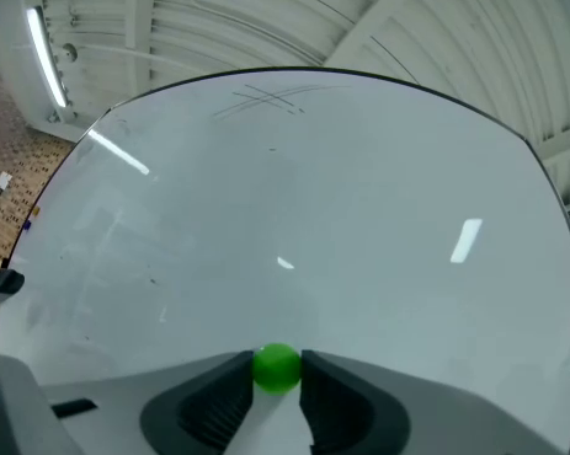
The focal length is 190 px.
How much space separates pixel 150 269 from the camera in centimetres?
13.8

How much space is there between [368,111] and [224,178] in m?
0.215

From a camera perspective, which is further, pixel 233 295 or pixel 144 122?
pixel 144 122

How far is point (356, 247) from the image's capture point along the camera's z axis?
13.5 centimetres

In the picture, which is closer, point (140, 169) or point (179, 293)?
point (179, 293)

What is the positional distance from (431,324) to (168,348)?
0.637 feet

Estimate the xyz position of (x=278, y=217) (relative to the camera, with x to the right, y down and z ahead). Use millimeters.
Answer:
(-5, -9, 153)

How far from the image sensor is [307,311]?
0.377 feet

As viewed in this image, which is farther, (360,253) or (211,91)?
(211,91)

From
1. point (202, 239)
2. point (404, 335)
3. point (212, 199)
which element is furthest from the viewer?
point (212, 199)

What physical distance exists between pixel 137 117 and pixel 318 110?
0.387 m

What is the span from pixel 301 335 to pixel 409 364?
0.078m

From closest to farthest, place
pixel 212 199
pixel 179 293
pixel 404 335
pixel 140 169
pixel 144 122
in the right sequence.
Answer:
1. pixel 404 335
2. pixel 179 293
3. pixel 212 199
4. pixel 140 169
5. pixel 144 122

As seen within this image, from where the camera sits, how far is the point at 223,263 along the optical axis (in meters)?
0.136

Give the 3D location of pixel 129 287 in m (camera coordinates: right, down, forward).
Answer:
(-0.139, 0.049, 0.131)

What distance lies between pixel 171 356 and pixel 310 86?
0.393 metres

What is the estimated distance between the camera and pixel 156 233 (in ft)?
0.514

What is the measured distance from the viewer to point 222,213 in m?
0.160

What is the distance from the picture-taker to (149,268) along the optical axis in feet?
0.456

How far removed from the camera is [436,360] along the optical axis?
89 millimetres

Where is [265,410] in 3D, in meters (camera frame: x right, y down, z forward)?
(-0.012, 0.114, 0.083)

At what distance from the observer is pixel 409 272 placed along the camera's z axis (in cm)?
12.3

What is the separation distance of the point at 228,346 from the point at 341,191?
15.3 cm
